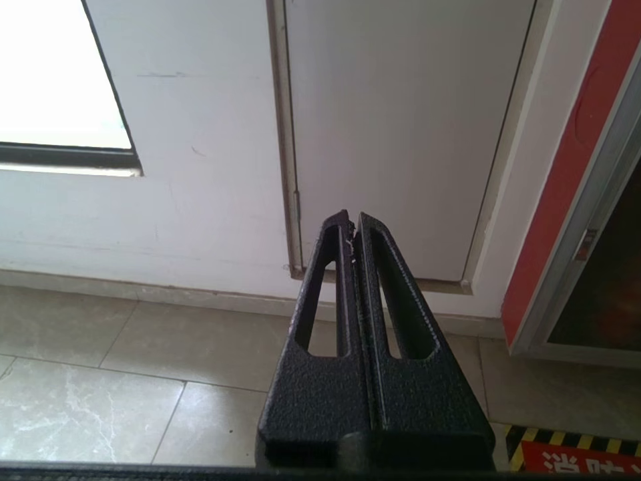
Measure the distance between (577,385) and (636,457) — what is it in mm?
215

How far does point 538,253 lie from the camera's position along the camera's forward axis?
1.056m

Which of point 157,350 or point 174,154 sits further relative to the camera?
point 157,350

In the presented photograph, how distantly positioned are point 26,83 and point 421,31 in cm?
103.9

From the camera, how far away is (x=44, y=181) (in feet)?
4.223

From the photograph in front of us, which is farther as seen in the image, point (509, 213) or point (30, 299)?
point (30, 299)

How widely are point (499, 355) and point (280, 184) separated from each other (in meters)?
0.858

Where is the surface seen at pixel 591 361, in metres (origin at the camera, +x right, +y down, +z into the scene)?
(0.720, 0.320, 1.156)

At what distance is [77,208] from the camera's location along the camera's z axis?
133.2cm

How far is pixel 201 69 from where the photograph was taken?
1.003 meters

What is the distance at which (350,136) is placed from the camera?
1.096 metres

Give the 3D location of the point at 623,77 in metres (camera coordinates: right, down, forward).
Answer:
(0.517, -0.277, 0.750)

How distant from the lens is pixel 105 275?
1518 millimetres

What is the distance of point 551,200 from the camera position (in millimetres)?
1011

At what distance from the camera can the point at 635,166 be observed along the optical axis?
813 mm

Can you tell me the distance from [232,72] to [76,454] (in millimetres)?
1081

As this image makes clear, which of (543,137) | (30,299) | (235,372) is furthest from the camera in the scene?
(30,299)

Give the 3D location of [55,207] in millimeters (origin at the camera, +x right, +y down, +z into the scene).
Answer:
(-834, -104, 1348)

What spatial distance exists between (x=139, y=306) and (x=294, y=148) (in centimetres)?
84.0

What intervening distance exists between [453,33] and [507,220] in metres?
0.487

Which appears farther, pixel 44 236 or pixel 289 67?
pixel 44 236

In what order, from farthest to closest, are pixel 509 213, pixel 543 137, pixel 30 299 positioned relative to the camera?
pixel 30 299, pixel 509 213, pixel 543 137

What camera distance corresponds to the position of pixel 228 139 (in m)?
1.109
